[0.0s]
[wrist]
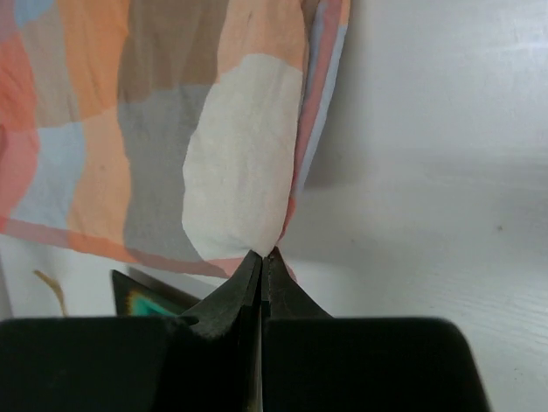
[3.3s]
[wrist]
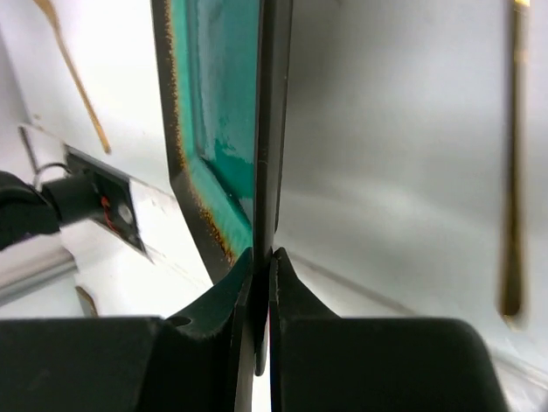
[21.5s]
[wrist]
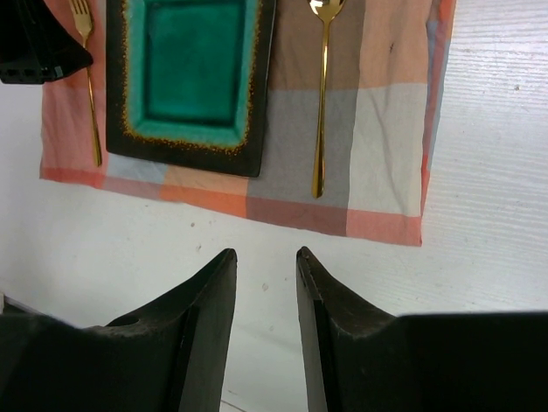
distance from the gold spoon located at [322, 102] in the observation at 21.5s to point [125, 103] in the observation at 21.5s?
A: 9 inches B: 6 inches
A
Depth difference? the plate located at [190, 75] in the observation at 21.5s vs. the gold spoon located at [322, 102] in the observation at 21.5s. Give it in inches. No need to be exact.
2 inches.
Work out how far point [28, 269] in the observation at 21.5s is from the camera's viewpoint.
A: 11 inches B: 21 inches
B
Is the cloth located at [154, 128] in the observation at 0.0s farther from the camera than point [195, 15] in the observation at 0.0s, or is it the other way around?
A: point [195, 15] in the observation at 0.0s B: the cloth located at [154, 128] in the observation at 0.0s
B
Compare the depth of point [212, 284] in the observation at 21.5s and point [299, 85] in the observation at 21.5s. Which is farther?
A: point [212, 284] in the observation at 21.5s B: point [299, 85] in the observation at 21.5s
B
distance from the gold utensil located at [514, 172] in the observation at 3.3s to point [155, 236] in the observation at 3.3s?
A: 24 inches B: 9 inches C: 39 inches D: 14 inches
D
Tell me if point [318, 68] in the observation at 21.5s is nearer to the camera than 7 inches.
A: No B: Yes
A
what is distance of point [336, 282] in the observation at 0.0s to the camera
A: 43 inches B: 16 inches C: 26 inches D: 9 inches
D
